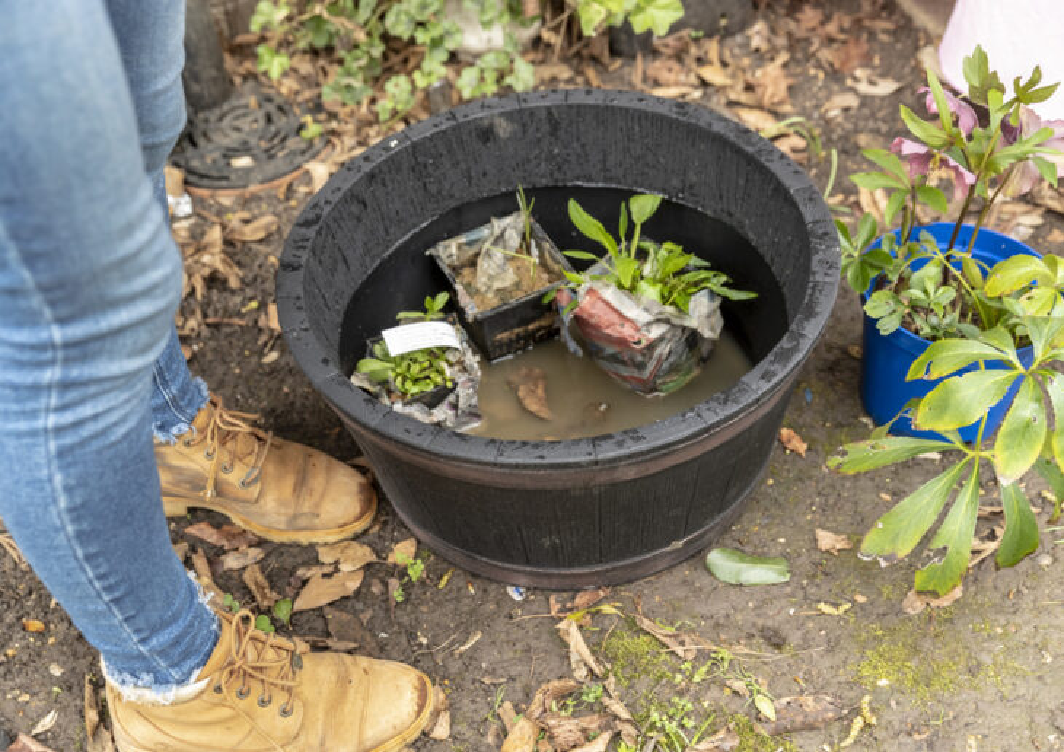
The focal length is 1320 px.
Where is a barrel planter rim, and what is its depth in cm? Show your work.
Position in the image: (579, 448)
Edges: (282, 325), (837, 277)
Apparent size = √((837 − 282)² + (325 − 277)²) = 557 px
Physical size ≈ 46.8 cm
Depth = focal length × physical size / apparent size = 1320 × 46.8 / 557 = 110.9 cm
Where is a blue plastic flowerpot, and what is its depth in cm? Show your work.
Position in the image: (911, 347)
Edges: (891, 432), (990, 230)
Apparent size = √((990 − 891)² + (432 − 230)²) = 225 px
Physical size ≈ 21.9 cm
Depth = focal length × physical size / apparent size = 1320 × 21.9 / 225 = 128.5 cm
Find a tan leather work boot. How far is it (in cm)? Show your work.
Position in the image: (263, 480)
Edges: (155, 448), (370, 515)
Apparent size = √((370 − 155)² + (515 − 448)²) = 225 px
Physical size ≈ 21.8 cm
Depth = focal length × physical size / apparent size = 1320 × 21.8 / 225 = 127.9 cm
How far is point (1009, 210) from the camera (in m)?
1.522
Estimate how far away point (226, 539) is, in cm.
130.8
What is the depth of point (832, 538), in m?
1.259
